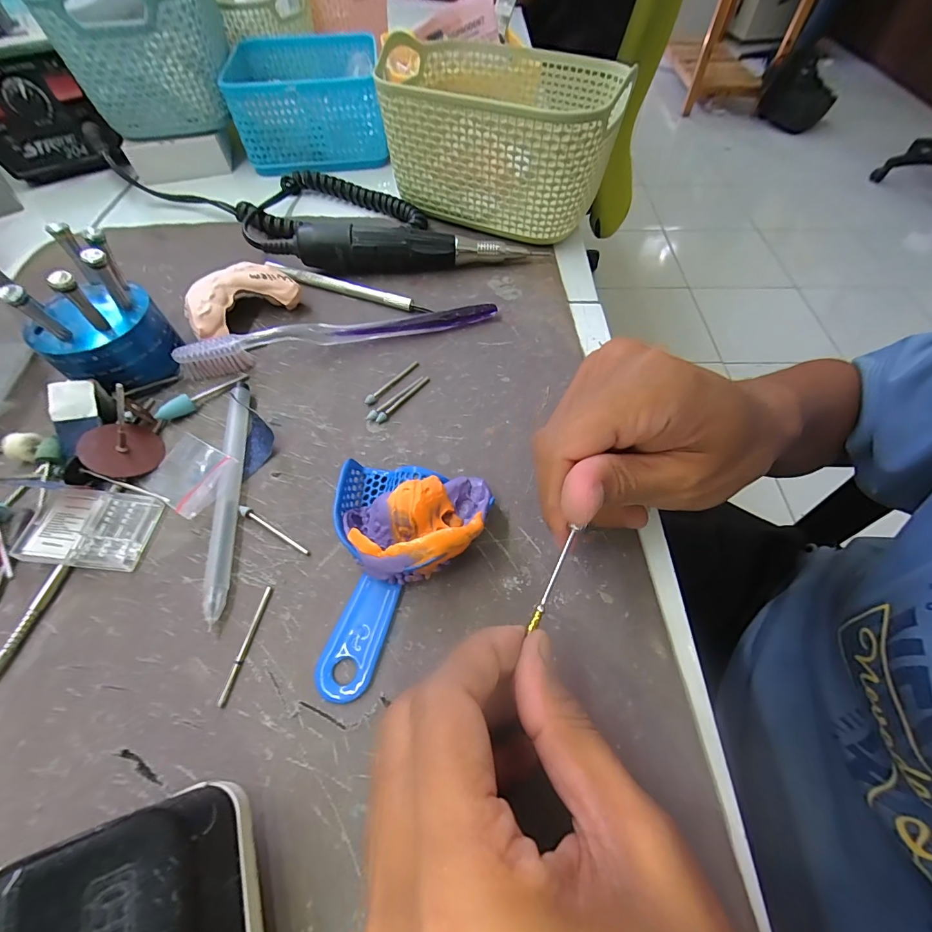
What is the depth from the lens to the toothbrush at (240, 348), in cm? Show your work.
Edges: (178, 364), (498, 309)
True span across the view ≈ 19.5 cm
Span in the image = sqrt((498 - 178)^2 + (364 - 309)^2) = 325 px
Focal length ≈ 410 px
Distance from the camera = focal length * true span / span in the image = 410 * 19.5 / 325 = 24.6 cm
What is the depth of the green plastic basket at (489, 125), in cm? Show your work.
Edges: (374, 79), (623, 122)
True span across the view ≈ 19.1 cm
Span in the image = sqrt((623 - 374)^2 + (122 - 79)^2) = 253 px
Distance from the camera = focal length * true span / span in the image = 410 * 19.1 / 253 = 31.0 cm
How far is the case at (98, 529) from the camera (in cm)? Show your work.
Edges: (13, 555), (164, 507)
True span across the view ≈ 7.0 cm
Span in the image = sqrt((164 - 13)^2 + (555 - 507)^2) = 158 px
Distance from the camera = focal length * true span / span in the image = 410 * 7.0 / 158 = 18.2 cm
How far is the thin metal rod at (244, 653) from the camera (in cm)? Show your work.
Edges: (271, 586), (219, 708)
True span across the view ≈ 5.2 cm
Span in the image = sqrt((271 - 219)^2 + (708 - 586)^2) = 133 px
Distance from the camera = focal length * true span / span in the image = 410 * 5.2 / 133 = 16.0 cm
